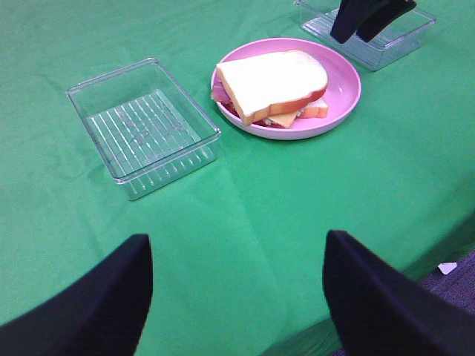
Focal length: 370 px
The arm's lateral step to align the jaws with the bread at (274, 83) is 5.7 cm right.
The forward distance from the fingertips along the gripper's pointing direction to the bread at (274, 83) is 39.1 cm.
